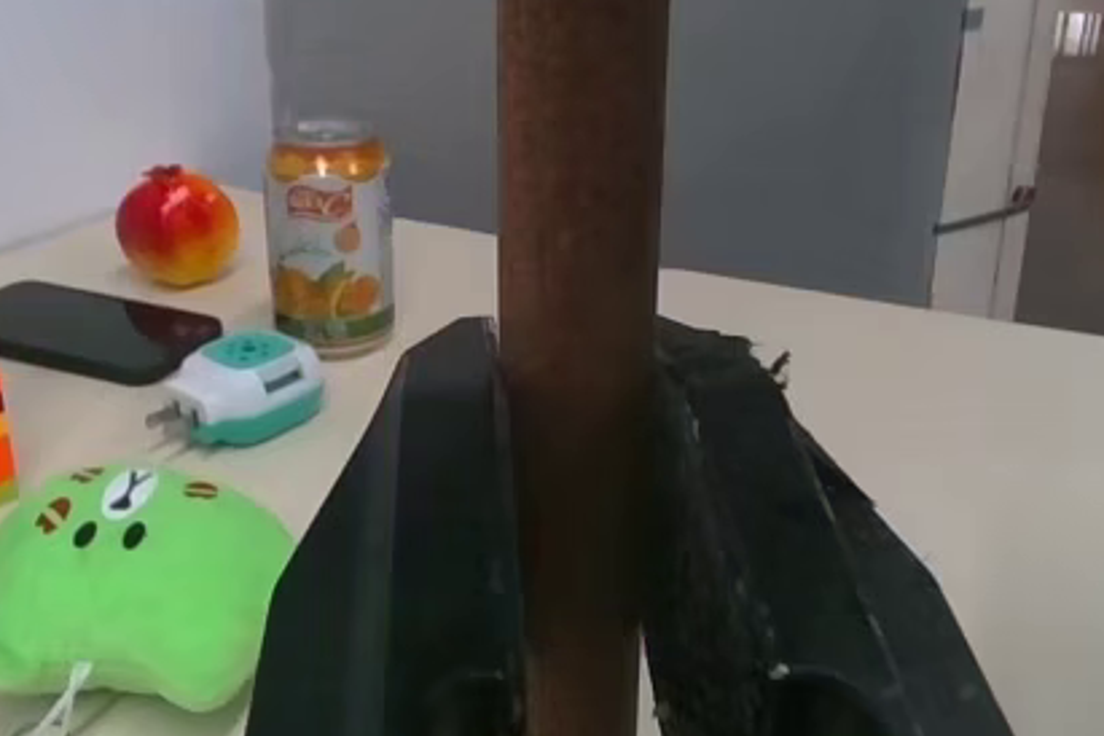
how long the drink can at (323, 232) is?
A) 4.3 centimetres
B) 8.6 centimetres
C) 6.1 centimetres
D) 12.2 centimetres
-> D
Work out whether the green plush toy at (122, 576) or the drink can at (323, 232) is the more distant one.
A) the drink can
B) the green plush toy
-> A
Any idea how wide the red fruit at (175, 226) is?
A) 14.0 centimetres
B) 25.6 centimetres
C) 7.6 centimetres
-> C
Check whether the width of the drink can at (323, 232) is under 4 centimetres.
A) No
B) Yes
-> A
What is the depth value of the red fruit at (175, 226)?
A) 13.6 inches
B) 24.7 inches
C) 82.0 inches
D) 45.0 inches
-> B
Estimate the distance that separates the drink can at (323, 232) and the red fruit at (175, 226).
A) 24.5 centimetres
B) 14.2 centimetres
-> B
